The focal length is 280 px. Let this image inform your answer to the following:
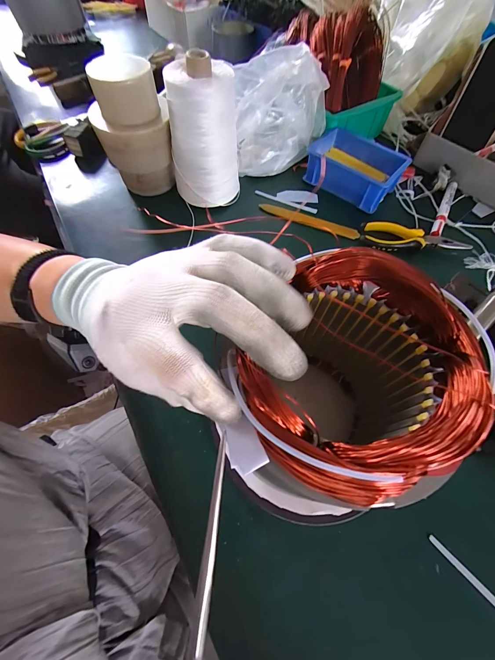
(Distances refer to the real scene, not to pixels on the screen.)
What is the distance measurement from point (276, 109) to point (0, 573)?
22.89 inches

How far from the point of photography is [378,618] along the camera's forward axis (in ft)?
0.741

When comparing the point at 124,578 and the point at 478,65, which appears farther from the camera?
the point at 478,65

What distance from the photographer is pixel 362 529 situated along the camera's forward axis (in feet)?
0.831

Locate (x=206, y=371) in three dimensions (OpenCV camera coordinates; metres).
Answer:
(-0.020, 0.020, 0.134)

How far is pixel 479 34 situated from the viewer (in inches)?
18.72

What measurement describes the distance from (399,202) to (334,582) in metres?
0.533

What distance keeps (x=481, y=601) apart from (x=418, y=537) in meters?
0.058

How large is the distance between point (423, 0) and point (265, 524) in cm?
78.5

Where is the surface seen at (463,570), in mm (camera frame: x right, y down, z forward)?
(187, 207, 239)

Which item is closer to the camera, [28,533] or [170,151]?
[28,533]

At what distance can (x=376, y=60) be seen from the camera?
1.691ft

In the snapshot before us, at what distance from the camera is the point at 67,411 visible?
1.951 feet

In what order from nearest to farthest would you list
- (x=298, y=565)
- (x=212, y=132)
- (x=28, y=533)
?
(x=28, y=533)
(x=298, y=565)
(x=212, y=132)

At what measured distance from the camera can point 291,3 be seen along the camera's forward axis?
541 mm

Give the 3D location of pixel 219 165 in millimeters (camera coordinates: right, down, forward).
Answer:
(-42, -241, 405)

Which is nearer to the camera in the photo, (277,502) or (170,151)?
(277,502)

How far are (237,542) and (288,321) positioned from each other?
0.719 feet

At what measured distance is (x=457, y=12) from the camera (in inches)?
17.55

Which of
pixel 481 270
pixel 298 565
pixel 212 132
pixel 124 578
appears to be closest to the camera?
pixel 298 565

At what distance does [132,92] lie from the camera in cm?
37.1

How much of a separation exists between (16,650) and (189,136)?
501mm

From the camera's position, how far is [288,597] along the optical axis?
0.763ft
